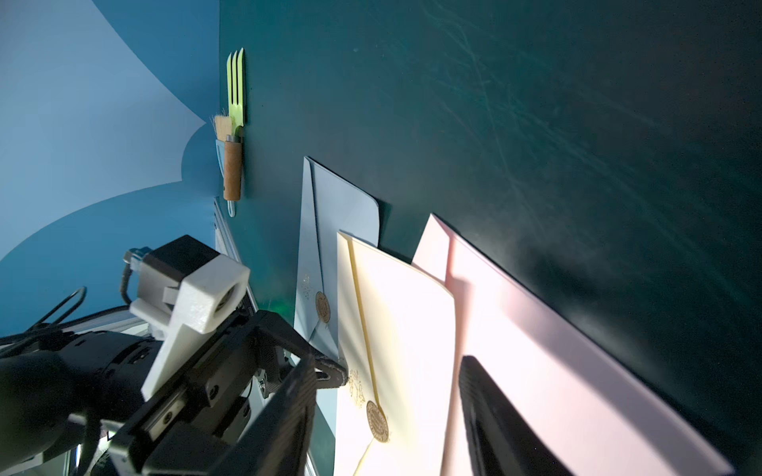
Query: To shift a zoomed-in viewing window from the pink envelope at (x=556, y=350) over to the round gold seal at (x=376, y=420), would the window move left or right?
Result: left
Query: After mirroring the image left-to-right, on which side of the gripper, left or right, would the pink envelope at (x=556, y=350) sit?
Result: left
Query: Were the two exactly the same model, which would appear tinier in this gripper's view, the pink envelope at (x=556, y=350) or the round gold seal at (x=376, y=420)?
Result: the round gold seal
